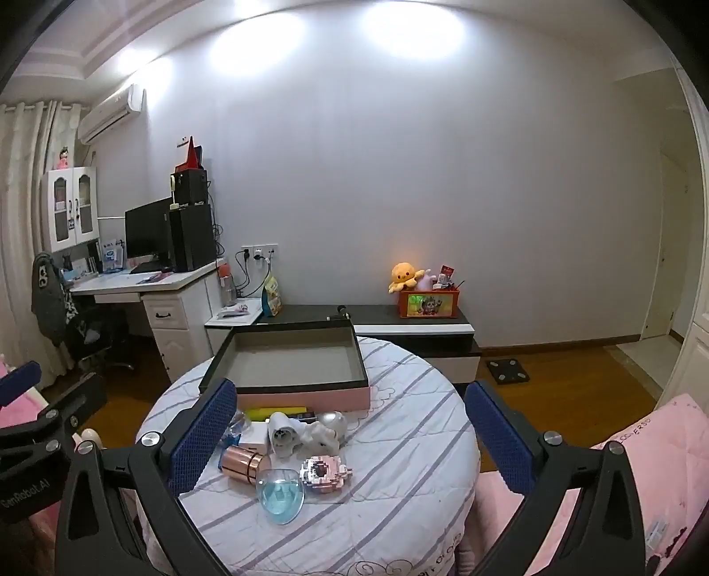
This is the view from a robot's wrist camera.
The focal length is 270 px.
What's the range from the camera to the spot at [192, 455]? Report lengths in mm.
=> 68
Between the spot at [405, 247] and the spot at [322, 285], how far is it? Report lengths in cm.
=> 54.7
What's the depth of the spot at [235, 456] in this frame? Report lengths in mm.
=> 280
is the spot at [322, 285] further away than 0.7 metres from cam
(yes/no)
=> yes
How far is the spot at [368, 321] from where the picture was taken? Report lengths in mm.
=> 1457
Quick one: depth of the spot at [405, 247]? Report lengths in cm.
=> 155.6
